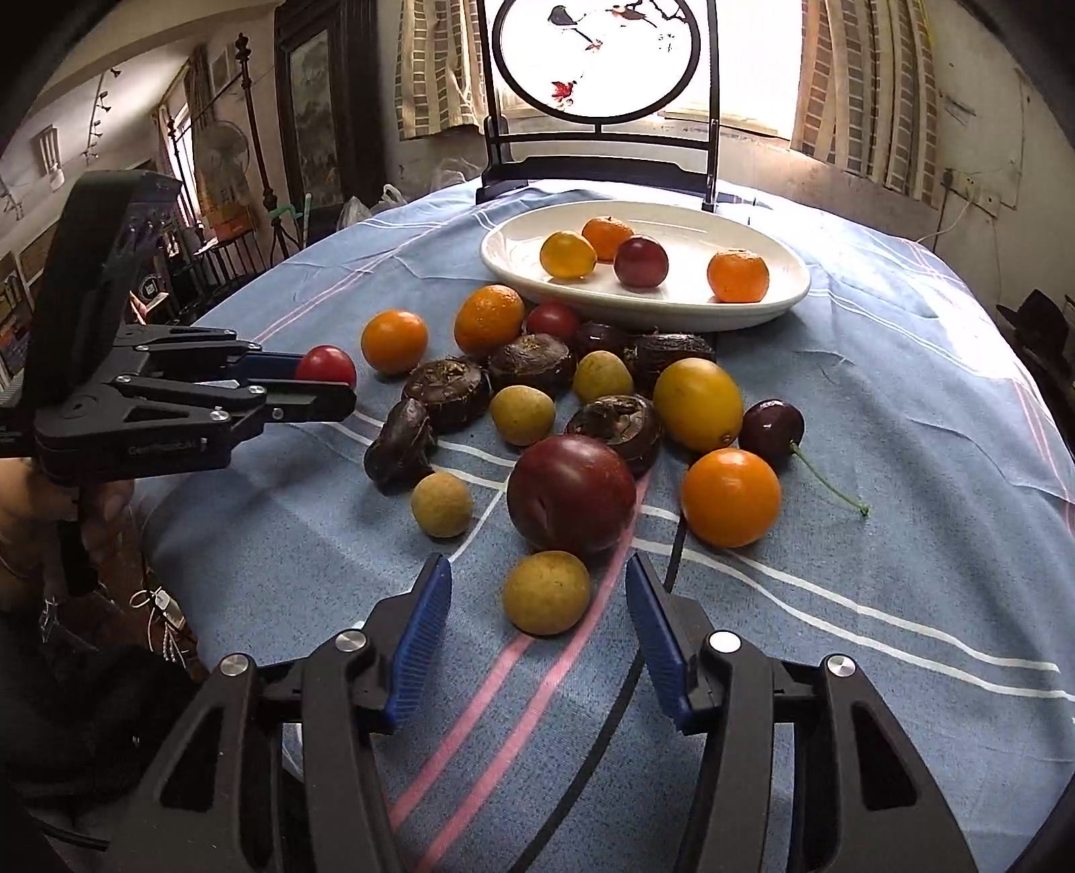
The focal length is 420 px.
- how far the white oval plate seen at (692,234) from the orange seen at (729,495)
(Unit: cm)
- 32.8cm
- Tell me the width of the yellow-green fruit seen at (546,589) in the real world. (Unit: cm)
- 2.5cm
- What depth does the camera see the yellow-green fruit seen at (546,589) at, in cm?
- 11.1cm
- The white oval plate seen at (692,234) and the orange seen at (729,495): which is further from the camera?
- the white oval plate
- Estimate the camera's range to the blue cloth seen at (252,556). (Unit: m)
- 0.130m
